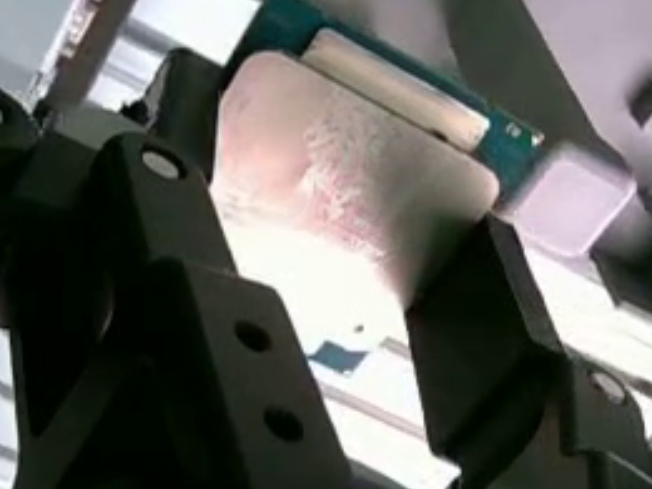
The distance between the camera and point [3, 76] comes out to 21.3 centimetres.
Checking point [467, 364] against point [618, 104], the farther from the camera turns out to be point [618, 104].
Measured in 3D, the distance from point [284, 186] to point [618, 104] is 29.1 centimetres.
In camera coordinates, point [58, 154] has a depth of 11.6 centimetres.
From where the picture was taken, point [367, 226] is about 14.7 centimetres away.
